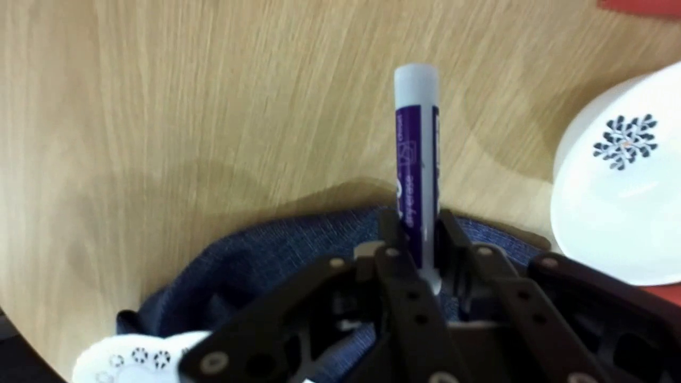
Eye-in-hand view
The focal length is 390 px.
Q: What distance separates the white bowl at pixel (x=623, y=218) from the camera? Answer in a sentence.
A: It's roughly 28.5cm from the lens.
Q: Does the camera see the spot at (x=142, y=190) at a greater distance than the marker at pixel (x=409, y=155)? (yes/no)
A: Yes.
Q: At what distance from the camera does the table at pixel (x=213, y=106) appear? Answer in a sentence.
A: Its depth is about 27.6cm.
